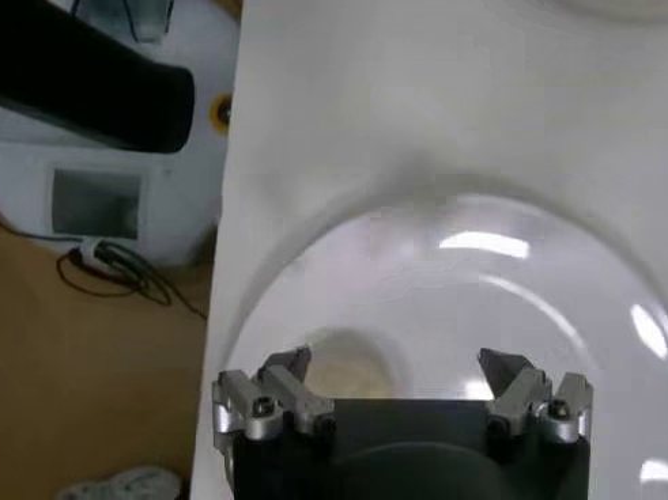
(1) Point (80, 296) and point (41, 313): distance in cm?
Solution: about 10.3 cm
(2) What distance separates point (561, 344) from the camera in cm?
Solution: about 30.0 cm
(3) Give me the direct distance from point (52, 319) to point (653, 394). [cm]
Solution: about 123.3 cm
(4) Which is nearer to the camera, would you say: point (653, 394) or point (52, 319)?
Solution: point (653, 394)
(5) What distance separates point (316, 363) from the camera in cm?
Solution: about 31.0 cm
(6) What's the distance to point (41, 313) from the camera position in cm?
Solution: about 114.1 cm
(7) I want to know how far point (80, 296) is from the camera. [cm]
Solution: about 113.3 cm
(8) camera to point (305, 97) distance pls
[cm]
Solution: about 34.5 cm
